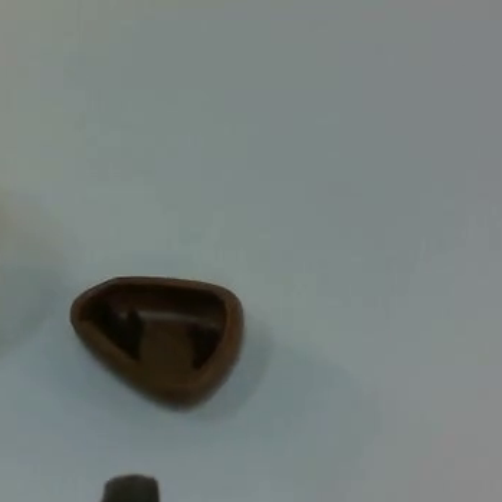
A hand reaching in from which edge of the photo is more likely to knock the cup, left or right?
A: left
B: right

A: left

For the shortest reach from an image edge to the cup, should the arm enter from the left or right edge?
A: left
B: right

A: left

